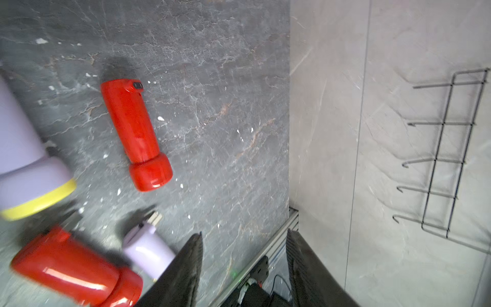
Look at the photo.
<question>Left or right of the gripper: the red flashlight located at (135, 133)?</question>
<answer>Going by the photo, left.</answer>
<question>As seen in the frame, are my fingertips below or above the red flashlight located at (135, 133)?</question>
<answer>In the frame, the fingertips are below the red flashlight located at (135, 133).</answer>
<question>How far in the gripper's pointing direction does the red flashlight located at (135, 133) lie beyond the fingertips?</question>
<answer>0.112 meters or so.</answer>
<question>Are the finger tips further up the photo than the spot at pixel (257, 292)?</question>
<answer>Yes.</answer>
